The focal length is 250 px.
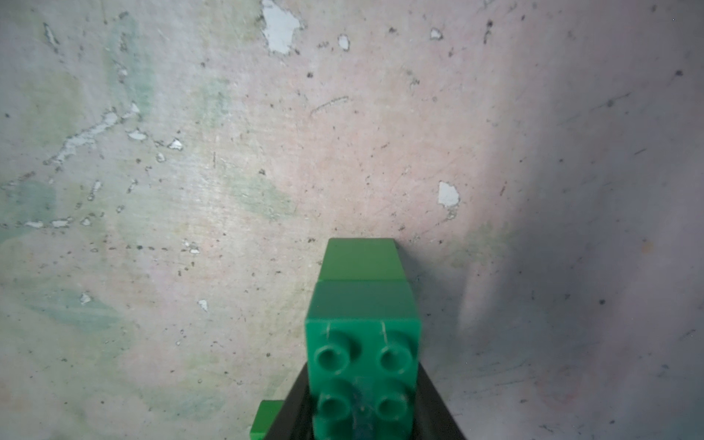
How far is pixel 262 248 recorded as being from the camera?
0.125 meters

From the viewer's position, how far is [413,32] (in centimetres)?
9.9

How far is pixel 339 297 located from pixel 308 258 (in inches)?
2.13

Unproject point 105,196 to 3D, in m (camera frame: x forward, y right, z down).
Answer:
(0.119, -0.116, -0.010)

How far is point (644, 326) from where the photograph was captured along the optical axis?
0.136 m

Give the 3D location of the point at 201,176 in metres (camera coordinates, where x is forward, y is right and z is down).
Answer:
(0.116, -0.069, -0.019)

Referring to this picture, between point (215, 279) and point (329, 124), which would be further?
point (215, 279)

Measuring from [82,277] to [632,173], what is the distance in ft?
0.899

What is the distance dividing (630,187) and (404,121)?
0.111m

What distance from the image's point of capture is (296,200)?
11.8 cm

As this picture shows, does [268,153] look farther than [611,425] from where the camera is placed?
No

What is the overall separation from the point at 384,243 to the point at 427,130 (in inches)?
1.98

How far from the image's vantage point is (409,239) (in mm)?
123

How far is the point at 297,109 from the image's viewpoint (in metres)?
0.107

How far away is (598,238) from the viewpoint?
12.2 centimetres

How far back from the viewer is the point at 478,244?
12.3 cm

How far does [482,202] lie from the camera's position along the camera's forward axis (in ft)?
0.385

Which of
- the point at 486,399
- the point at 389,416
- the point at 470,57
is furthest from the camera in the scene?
the point at 486,399

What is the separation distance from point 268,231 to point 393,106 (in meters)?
0.079

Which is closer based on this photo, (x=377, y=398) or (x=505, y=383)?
(x=377, y=398)

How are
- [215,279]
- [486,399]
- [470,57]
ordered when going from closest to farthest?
1. [470,57]
2. [215,279]
3. [486,399]

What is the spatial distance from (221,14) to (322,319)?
112 millimetres

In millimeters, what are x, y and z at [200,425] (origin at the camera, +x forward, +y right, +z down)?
(161, -99, 125)
